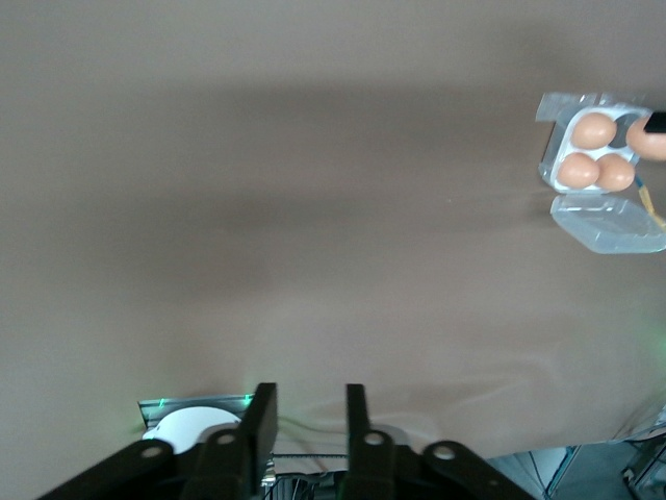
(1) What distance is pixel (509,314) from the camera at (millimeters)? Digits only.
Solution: 633
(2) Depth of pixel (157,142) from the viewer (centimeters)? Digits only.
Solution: 43
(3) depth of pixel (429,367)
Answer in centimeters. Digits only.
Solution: 68
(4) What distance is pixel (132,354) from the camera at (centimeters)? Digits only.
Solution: 58
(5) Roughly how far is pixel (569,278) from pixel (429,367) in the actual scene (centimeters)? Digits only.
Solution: 26
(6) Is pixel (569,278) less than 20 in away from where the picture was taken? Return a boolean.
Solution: false
